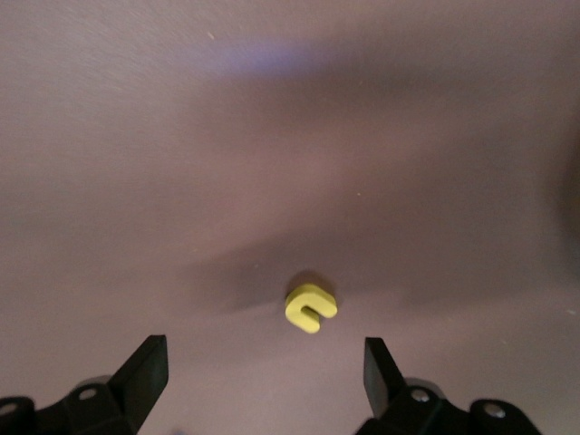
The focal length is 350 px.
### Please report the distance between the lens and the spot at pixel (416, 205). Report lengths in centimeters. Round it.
17 cm

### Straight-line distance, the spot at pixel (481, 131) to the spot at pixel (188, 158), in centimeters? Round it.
13 cm

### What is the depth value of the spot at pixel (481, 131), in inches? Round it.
6 in

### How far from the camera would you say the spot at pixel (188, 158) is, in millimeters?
160 mm

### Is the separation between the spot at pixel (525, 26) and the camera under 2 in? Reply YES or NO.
NO

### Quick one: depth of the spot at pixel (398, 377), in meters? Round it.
0.12 m

